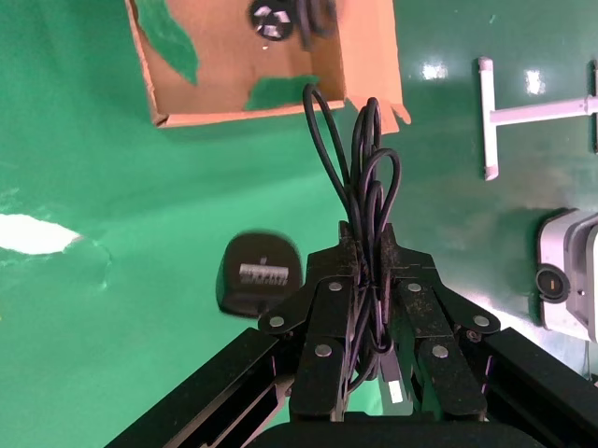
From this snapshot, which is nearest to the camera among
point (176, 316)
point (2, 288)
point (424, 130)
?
point (2, 288)

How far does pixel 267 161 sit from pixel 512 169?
537 millimetres

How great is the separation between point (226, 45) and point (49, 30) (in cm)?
14.3

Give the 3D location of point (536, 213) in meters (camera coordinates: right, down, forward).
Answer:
(0.488, -0.022, 0.791)

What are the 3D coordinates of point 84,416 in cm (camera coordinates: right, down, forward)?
(-18.9, 17.1, 37.6)

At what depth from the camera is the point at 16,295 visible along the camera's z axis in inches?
13.65

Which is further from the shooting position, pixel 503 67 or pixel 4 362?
pixel 503 67

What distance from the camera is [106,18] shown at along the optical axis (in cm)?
36.1

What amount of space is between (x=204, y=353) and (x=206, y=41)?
1.000ft

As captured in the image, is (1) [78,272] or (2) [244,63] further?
(2) [244,63]

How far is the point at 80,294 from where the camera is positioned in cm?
36.7

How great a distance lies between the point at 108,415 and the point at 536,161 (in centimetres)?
81.7

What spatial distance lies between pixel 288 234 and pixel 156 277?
0.138m

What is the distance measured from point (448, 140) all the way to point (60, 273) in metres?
0.564

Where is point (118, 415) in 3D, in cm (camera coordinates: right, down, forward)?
(-16.5, 17.7, 38.8)

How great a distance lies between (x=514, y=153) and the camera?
29.12 inches

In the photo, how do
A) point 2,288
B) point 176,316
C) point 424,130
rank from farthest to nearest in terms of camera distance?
1. point 424,130
2. point 176,316
3. point 2,288

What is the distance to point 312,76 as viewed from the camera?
451 mm

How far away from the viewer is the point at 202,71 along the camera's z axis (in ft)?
1.307

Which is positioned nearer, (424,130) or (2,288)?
(2,288)

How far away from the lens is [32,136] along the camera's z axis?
0.344 m

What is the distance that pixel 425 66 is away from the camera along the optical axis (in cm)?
61.9

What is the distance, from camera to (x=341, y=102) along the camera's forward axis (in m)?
0.432
